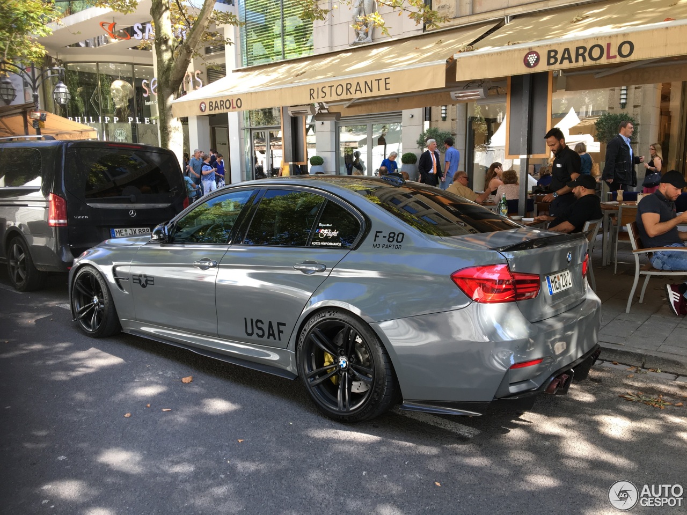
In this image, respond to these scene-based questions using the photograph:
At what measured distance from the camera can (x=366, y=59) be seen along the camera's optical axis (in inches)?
335

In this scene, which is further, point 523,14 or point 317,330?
point 523,14

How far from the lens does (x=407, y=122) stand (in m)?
17.5

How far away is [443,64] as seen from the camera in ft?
22.0

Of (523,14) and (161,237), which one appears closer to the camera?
(161,237)

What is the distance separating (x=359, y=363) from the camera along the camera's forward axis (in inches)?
146

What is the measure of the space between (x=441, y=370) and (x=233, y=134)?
851 inches

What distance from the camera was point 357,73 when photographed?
752 centimetres

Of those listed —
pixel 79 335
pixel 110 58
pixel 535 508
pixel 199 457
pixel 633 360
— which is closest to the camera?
pixel 535 508

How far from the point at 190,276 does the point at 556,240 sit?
9.05 ft

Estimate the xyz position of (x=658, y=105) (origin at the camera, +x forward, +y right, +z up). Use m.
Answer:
(13.81, 7.55, 3.64)

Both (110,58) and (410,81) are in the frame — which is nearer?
(410,81)

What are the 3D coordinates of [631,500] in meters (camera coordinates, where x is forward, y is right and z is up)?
(2.91, 1.45, -1.22)

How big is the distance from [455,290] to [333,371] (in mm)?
1050

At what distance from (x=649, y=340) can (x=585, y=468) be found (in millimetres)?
2575

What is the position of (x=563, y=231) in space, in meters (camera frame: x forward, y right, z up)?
(7.00, 2.67, 0.32)

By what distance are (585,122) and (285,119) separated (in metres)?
7.87

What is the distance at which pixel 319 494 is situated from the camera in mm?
2967

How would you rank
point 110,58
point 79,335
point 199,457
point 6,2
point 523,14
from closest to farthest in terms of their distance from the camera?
point 199,457
point 79,335
point 523,14
point 6,2
point 110,58

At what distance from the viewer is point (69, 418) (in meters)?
3.92

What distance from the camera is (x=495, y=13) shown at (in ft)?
47.9

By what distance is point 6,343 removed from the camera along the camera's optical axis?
5625 mm

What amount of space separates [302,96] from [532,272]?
217 inches
